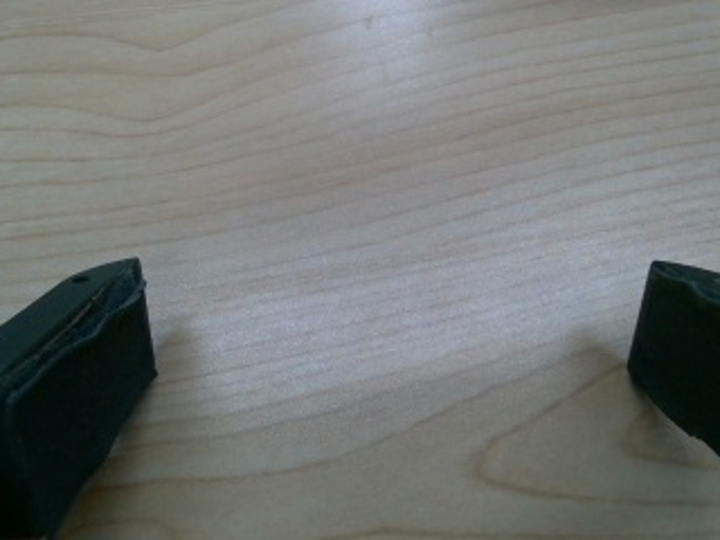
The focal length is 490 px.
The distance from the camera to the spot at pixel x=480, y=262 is 10.8 cm.
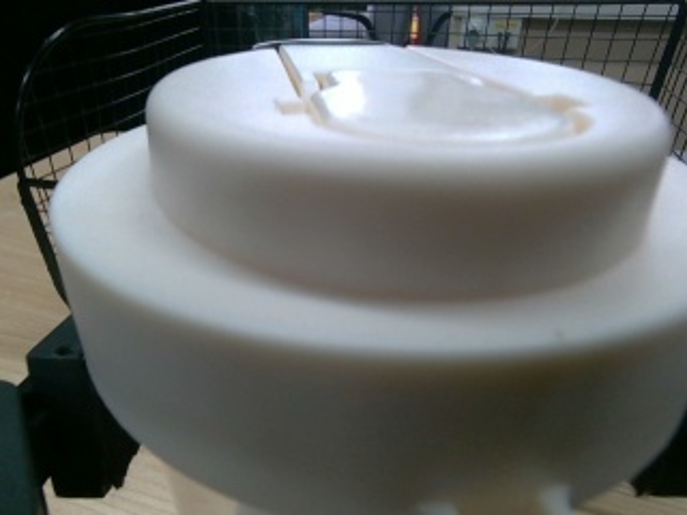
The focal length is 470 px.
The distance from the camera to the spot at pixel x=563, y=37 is 133.5 cm.
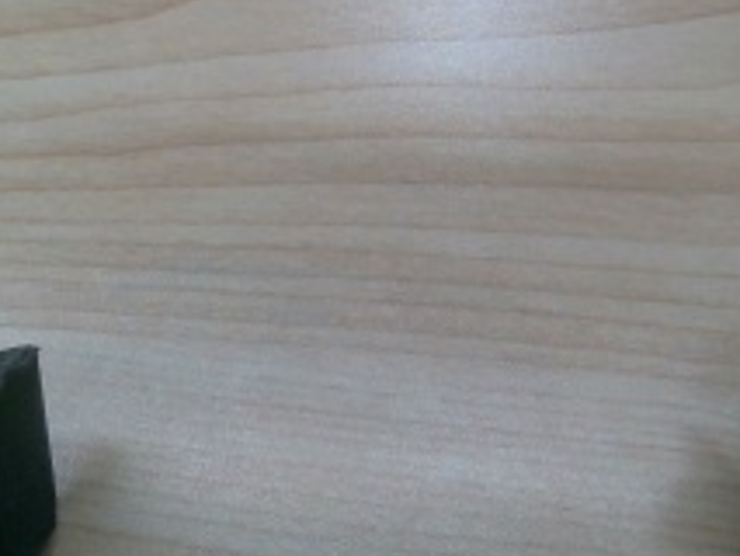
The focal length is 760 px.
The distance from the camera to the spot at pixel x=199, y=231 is 12.0 cm.
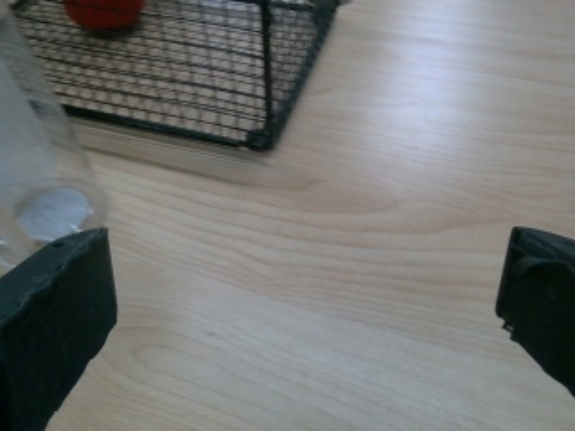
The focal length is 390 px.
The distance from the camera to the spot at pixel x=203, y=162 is 25.7 cm.
